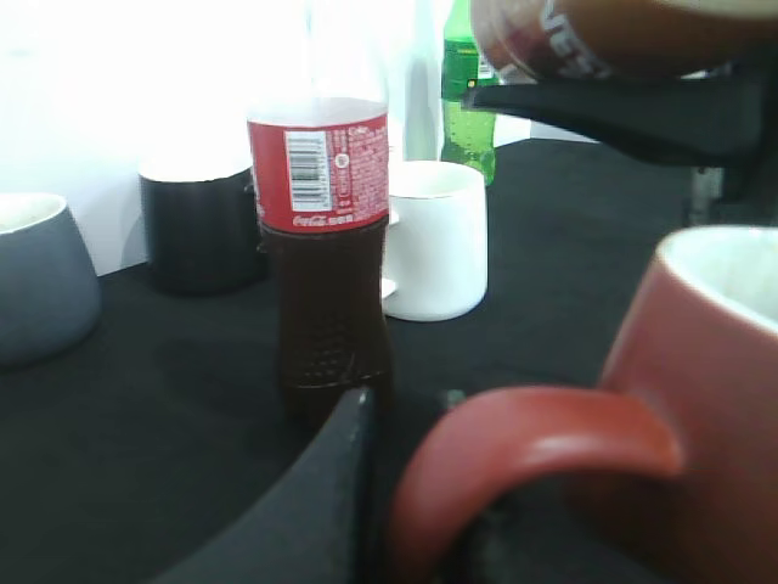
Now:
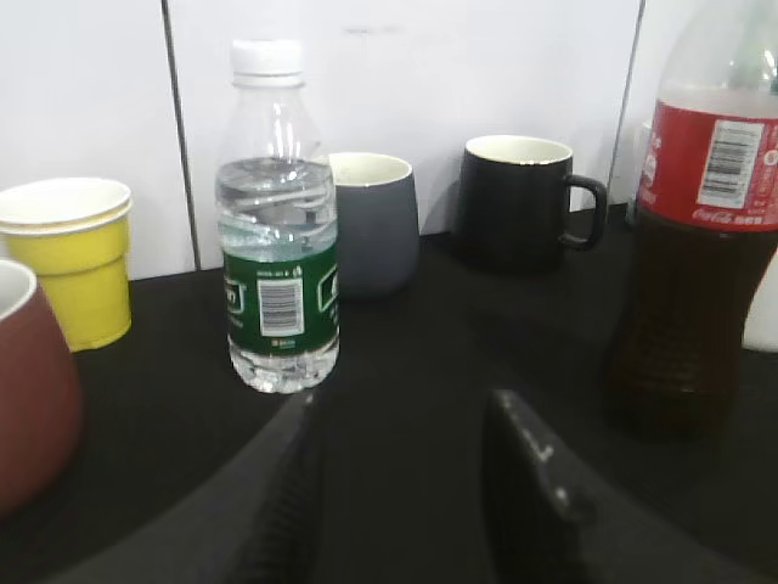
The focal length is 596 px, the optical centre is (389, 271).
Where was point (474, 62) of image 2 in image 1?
[137, 80]
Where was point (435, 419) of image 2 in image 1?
[100, 480]
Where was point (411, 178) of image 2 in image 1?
[66, 214]
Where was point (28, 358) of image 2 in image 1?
out of view
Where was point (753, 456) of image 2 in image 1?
[413, 427]
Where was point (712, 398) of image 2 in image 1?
[367, 384]
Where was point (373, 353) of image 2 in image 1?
[37, 422]
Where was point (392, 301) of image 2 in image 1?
[72, 353]
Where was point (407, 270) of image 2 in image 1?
[87, 316]
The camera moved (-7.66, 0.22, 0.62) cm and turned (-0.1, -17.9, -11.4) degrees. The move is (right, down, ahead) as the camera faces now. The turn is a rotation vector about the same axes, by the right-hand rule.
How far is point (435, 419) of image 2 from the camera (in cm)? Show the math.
Match in image 1: (100, 480)
Lens distortion: small
Corrected for the turn = (100, 480) rotated by (0.1, 17.9, 11.4) degrees = (274, 420)
Parallax in x = 274 − 435 = -161 px
Pixels from centre = 274 − 389 = -115 px
Depth = (focal length × move right − pixels from centre × move ahead) / parallax = (596 × (-7.66) − (-115) × 0.62) / (-161) = (-4565.36 − (-71.3)) / (-161) = -4494.06 / (-161) = 27.9 cm
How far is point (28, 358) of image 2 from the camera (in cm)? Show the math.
Match in image 1: out of view, so can't triangulate
Estimated depth ≈ 22.0 cm
